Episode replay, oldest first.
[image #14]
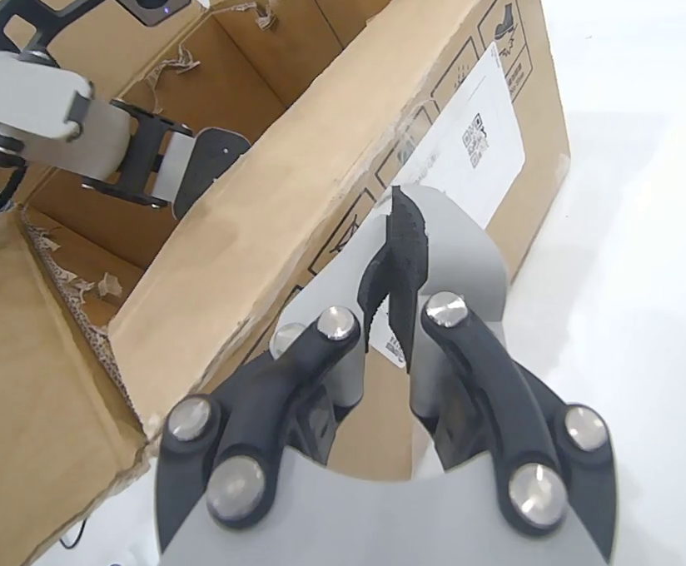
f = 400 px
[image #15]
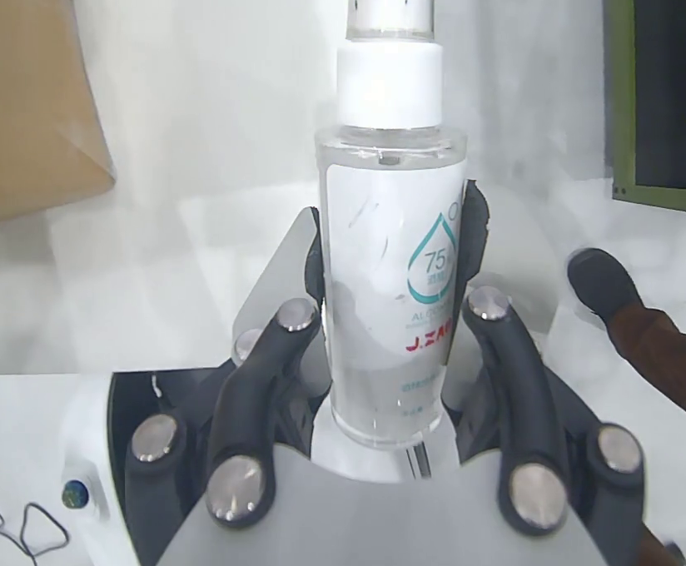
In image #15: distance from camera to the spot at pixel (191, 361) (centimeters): 29.6
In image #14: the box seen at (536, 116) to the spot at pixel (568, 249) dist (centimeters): 8.6
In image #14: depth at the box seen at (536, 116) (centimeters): 19.6
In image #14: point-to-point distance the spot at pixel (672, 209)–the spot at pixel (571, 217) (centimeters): 5.7
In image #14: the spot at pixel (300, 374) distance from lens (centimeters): 7.8
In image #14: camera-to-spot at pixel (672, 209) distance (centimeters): 20.5
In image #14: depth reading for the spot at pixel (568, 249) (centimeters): 23.2
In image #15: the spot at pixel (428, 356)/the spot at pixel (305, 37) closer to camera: spot at pixel (428, 356)
